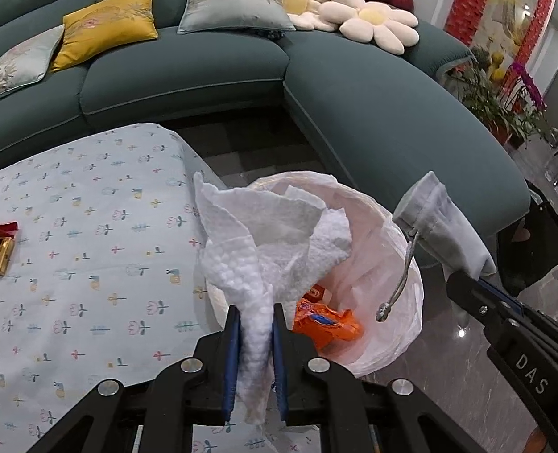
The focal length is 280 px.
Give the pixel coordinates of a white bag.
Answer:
(396,237)

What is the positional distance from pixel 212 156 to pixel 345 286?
2.573ft

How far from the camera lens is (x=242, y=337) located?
3.94 inches

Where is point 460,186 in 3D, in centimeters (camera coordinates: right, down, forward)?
(44.3, -10.2, 56.0)

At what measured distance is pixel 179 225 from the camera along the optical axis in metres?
0.32

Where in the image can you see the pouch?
[441,219]

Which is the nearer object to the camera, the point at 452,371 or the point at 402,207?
the point at 402,207

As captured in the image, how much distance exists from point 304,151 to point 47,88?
3.367ft

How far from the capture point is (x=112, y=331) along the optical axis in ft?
0.76

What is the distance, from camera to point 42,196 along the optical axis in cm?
30.7

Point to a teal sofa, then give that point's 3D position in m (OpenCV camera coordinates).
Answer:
[182, 81], at (-0.288, -0.457, 0.731)

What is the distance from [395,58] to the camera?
3.193 ft

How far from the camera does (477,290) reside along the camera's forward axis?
0.13 meters

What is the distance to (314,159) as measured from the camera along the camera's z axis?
1.10m

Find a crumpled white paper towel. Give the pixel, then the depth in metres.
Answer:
[267, 237], 0.133 metres

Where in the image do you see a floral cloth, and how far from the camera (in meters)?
[53, 290], 0.237 meters

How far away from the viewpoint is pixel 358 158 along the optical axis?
1.987ft

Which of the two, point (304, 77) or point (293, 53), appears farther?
point (293, 53)

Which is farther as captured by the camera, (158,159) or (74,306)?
(158,159)

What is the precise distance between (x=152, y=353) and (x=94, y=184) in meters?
0.26

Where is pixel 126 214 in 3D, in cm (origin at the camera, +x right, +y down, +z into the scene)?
(-19.4, -1.8, 31.4)

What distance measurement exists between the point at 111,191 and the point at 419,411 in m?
0.40
